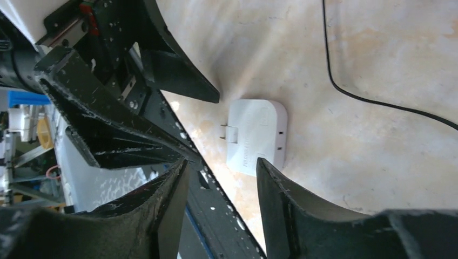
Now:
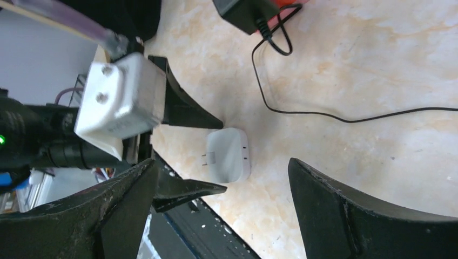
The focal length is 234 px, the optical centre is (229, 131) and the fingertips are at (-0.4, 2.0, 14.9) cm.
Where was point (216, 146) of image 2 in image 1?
[240, 121]
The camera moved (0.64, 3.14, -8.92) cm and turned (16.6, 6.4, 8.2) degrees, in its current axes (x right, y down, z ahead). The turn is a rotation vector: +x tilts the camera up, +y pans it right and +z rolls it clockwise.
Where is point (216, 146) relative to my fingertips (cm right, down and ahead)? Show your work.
Same point in image 1: (240, 121)
Lens distortion: small
Corrected for the turn = (240, 121) rotated by (-16.6, -6.4, -8.2) degrees = (217, 190)
Parallax in y = 190 − 146 = 44 px
Pixels from centre = 190 − 131 = 59 px
Depth = (focal length × move down − pixels from centre × move ahead) / parallax = (234 × 3.14 − 59 × (-8.92)) / 44 = (734.76 − (-526.28)) / 44 = 1261.04 / 44 = 28.7 cm
Right of the camera = (x − centre x) × depth / focal length = (216 − 229) × 28.7 / 234 = -1.6 cm
Down from the camera = (y − centre y) × depth / focal length = (146 − 131) × 28.7 / 234 = 1.8 cm
From the fingertips = (right, down, depth) − fingertips = (-1.6, 1.8, 28.7) − (-0.4, 2.0, 14.9) = (-1.2, -0.2, 13.8) cm
Would the fingertips close on that exact spot? no
